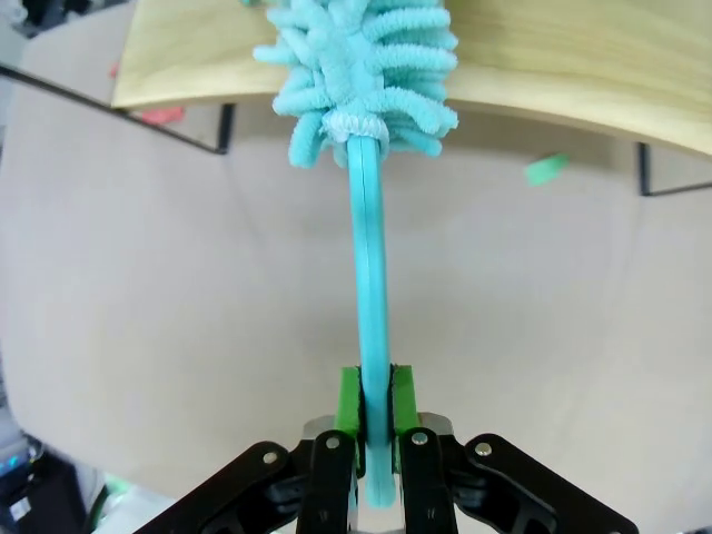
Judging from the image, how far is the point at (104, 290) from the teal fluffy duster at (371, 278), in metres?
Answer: I get 0.383 m.
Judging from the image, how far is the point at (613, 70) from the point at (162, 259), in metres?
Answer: I get 0.400 m.
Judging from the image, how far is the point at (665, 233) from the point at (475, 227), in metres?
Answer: I get 0.197 m.
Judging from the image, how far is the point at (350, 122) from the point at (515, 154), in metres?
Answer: I get 0.248 m.
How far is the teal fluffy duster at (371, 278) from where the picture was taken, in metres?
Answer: The camera is 0.132 m from the teal fluffy duster at (371, 278).
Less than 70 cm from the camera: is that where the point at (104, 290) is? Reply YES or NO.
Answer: YES
